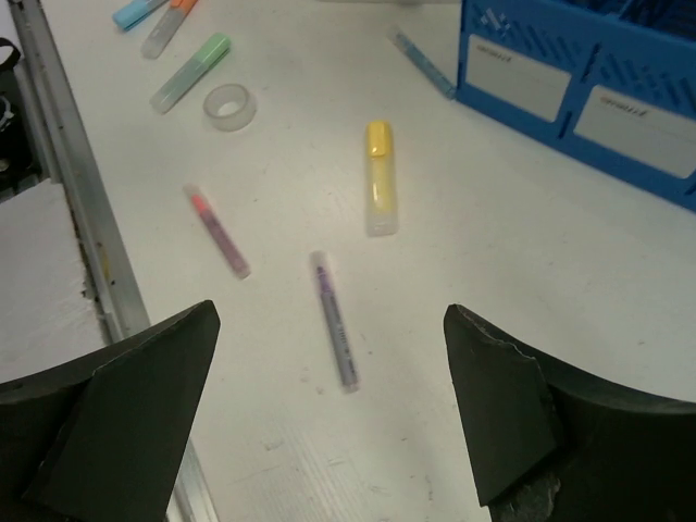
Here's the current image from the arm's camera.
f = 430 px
Judging by eye, the point at (70,507) is 0.076 meters from the camera.
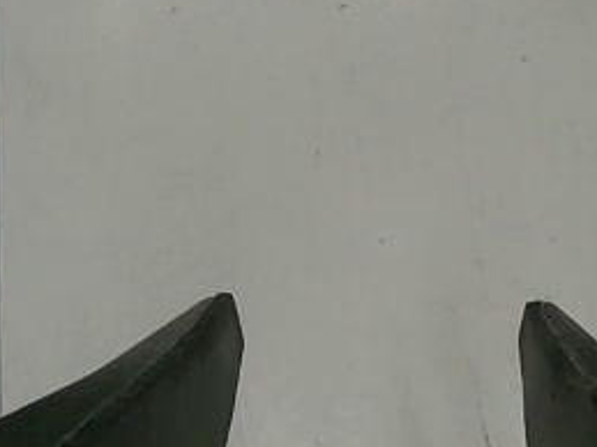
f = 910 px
Judging by eye, the point at (459,245) is 0.304 meters from the camera.
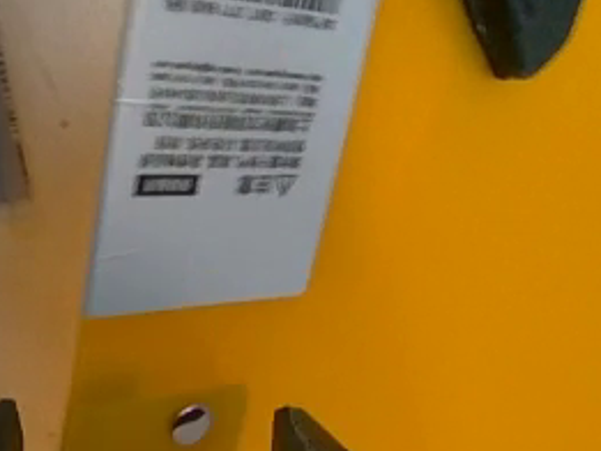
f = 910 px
Judging by eye, the point at (457,143) is 0.166 meters from the camera.
